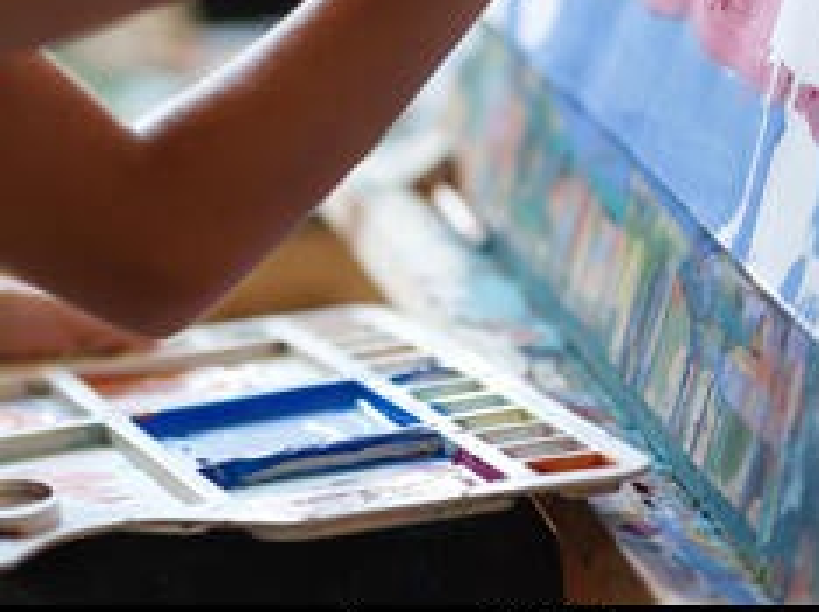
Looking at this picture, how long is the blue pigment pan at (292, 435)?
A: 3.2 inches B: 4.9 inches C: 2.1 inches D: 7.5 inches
A
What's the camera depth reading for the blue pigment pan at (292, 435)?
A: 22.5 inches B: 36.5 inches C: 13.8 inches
B
